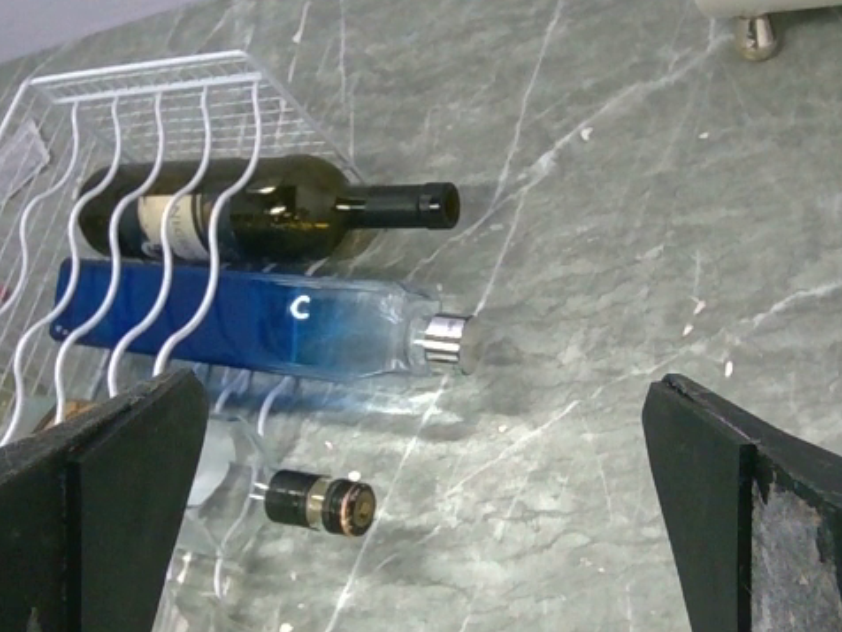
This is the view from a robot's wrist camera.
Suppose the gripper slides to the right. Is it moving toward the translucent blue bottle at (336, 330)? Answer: no
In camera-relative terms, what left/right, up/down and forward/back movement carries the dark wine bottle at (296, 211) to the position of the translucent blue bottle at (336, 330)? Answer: 36mm right / 74mm down / 60mm back
